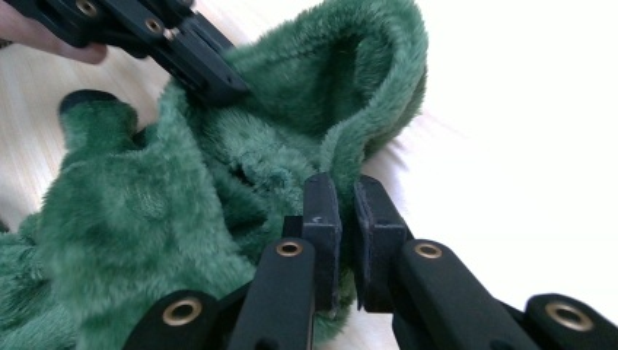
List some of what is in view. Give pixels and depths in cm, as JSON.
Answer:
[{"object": "garment", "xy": [153, 219], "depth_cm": 11.7}]

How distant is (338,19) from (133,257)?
4.15 inches

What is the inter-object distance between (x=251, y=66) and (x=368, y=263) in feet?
0.330

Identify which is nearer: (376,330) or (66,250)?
(66,250)

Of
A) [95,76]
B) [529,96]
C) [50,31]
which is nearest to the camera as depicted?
[50,31]

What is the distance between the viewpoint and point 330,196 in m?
0.084

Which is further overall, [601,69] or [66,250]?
[601,69]

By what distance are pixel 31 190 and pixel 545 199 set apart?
10.96 inches

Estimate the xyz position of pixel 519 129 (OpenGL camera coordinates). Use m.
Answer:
(0.113, 0.024, -0.168)

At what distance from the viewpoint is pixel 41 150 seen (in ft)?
0.642

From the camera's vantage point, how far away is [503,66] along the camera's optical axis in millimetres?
186

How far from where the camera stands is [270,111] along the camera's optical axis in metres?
0.151

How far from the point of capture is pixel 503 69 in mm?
185

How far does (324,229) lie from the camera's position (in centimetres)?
7.2

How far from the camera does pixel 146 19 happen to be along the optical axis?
0.124 metres

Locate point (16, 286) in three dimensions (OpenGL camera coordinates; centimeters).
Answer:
(-12.5, -4.8, -13.5)

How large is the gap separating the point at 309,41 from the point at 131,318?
0.350ft

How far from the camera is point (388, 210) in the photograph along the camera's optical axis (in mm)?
78
